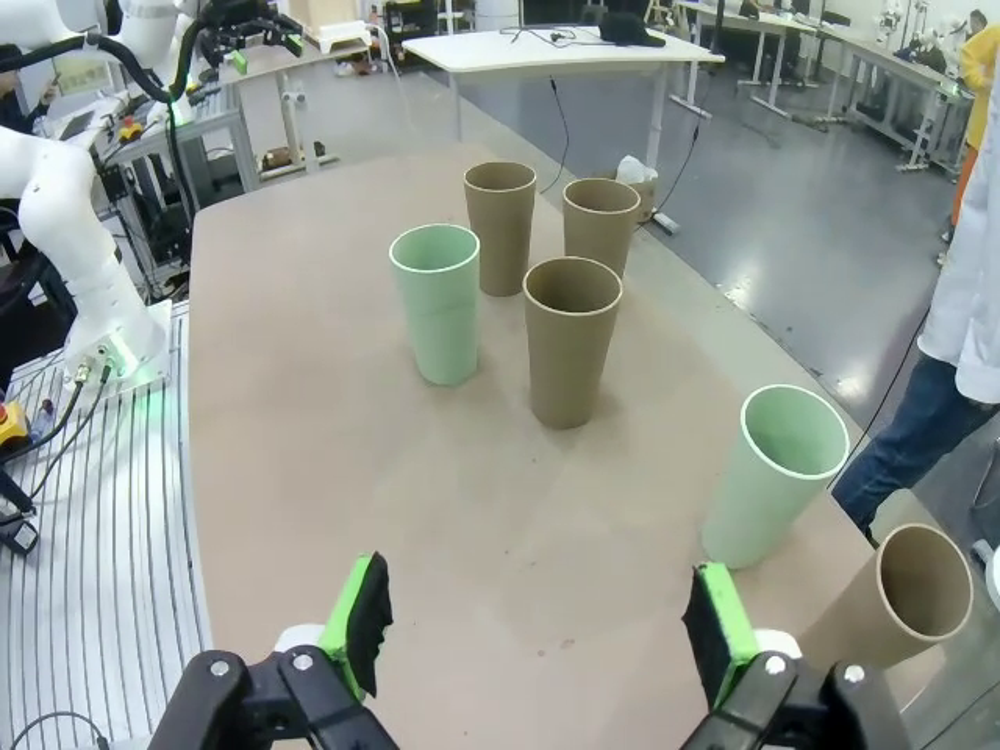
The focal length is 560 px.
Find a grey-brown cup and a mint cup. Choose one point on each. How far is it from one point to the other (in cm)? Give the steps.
Grey-brown cup: pixel (571, 292), depth ≈ 53.0 cm
Mint cup: pixel (435, 296), depth ≈ 52.0 cm
Gap in the image plane ≈ 12.9 cm
Depth gap = 53.0 - 52.0 = 1.0 cm
Distance = √(gap in the image plane² + depth gap²) = √(12.9² + 1.0²) = 12.9 cm
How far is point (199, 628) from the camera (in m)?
0.556
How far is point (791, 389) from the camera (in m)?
0.385
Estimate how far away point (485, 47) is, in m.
1.813
